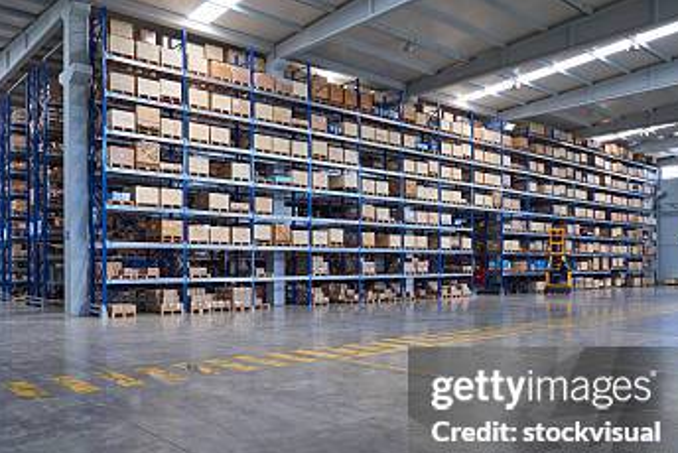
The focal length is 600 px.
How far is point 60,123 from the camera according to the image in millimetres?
16652

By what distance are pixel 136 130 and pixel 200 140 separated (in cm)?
165

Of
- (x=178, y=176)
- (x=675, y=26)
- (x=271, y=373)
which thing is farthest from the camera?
(x=675, y=26)

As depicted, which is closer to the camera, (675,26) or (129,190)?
(129,190)

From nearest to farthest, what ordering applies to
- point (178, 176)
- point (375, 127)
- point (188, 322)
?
point (188, 322) < point (178, 176) < point (375, 127)

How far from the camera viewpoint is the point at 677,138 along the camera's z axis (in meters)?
33.4

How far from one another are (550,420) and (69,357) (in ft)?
18.9

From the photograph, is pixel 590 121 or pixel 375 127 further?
pixel 590 121

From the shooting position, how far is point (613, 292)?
26.0 m

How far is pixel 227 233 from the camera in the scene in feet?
50.8

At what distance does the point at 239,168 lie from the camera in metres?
16.0

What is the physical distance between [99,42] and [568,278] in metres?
20.8

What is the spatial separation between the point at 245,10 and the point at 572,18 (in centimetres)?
871

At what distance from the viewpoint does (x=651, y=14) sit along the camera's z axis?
50.0 feet

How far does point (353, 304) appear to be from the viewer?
18142mm

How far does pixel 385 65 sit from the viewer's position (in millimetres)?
20188

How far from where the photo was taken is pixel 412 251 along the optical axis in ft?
68.8

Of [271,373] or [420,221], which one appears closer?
[271,373]

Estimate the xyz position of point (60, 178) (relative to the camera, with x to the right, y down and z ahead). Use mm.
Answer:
(-8017, -1372, 16745)

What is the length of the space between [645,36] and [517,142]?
27.2ft

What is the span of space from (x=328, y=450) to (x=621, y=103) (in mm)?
26243

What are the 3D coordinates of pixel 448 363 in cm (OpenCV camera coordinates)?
(129, 164, 708)

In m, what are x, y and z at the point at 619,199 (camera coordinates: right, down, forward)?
(15.19, -1.35, 33.78)
